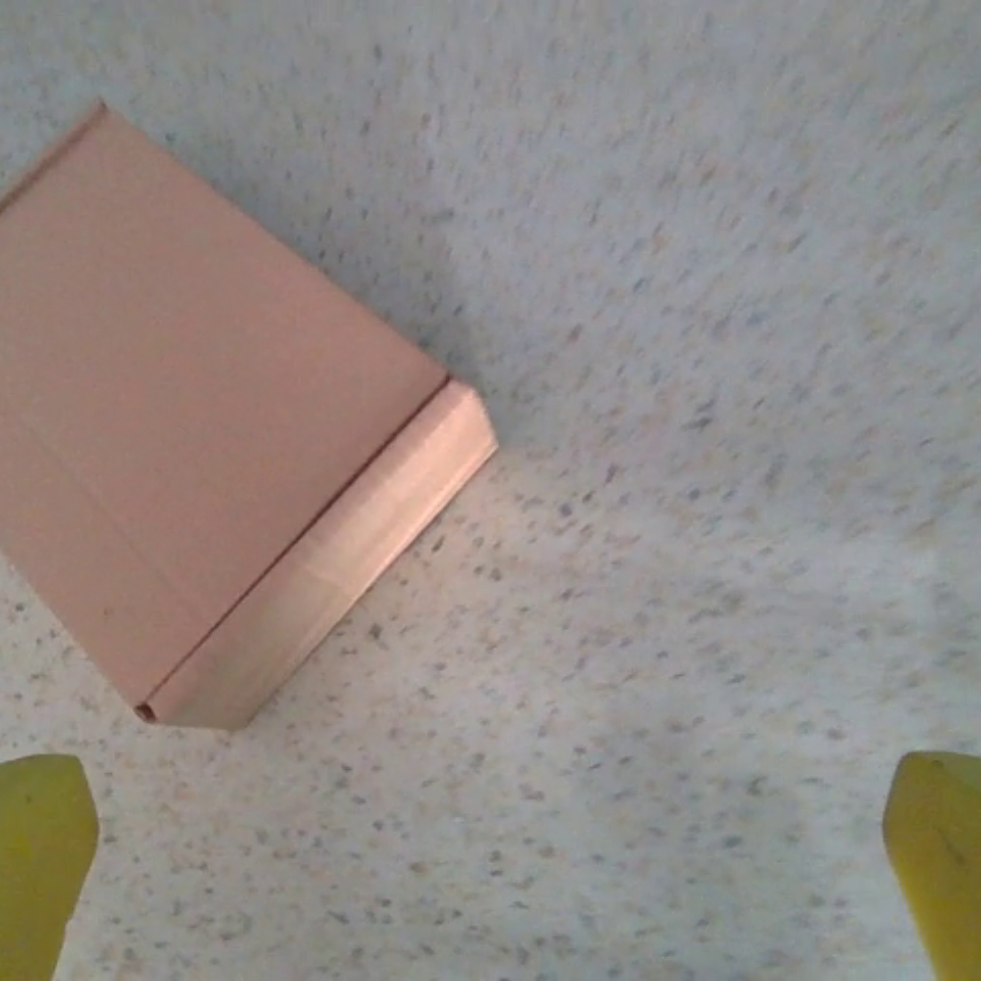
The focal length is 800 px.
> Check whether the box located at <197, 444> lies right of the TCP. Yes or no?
no
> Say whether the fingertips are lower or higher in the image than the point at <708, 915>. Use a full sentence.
In the image, the fingertips appear higher than the point at <708, 915>.
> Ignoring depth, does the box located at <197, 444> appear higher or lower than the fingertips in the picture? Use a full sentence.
In the picture, the box located at <197, 444> appears higher than the fingertips.
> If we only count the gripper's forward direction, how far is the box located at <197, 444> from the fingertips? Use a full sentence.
The gripper's remaining advance to be level with the box located at <197, 444> is 10.6 cm.
